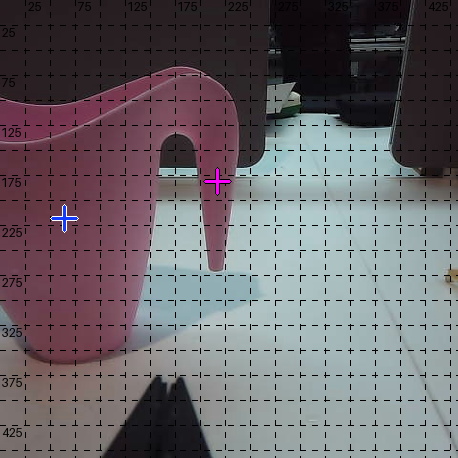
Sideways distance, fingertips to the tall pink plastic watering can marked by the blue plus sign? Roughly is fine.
Looks like 0.08 m to the left.
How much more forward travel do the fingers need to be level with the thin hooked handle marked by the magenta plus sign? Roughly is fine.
Close to 0.23 m.
